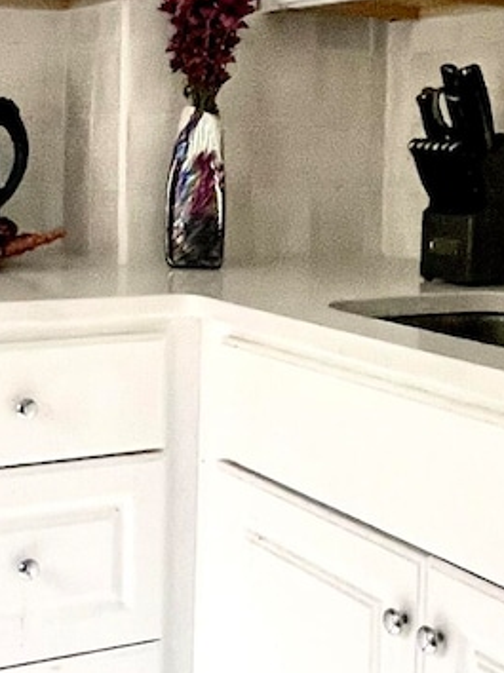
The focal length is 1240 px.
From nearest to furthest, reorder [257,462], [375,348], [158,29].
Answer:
[375,348], [257,462], [158,29]

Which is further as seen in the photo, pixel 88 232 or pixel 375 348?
pixel 88 232

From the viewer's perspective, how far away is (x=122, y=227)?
6.50ft

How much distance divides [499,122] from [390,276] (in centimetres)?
32

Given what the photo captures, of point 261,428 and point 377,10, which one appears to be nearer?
point 261,428

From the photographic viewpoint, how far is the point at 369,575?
1397mm

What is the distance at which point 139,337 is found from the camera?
1647 mm

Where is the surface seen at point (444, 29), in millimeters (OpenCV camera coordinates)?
(325, -523, 2125)

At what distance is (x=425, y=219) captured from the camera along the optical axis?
1915 millimetres

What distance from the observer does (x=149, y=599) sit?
67.5 inches

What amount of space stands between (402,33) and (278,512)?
3.40 feet

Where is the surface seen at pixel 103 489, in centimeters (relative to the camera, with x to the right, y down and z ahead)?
(-20, 20, 165)

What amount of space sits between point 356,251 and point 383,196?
0.11 metres

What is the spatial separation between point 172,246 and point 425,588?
78 cm

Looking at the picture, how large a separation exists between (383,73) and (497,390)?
117 centimetres

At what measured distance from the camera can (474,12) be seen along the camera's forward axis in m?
2.07

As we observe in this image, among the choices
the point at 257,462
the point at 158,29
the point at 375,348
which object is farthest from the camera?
the point at 158,29

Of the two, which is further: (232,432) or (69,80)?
(69,80)

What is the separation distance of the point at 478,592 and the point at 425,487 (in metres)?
0.12

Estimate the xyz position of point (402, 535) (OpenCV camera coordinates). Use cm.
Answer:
(16, 21, 135)

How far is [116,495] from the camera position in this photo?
1.67 metres

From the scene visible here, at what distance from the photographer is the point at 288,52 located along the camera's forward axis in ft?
6.97

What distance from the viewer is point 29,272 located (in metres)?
1.82
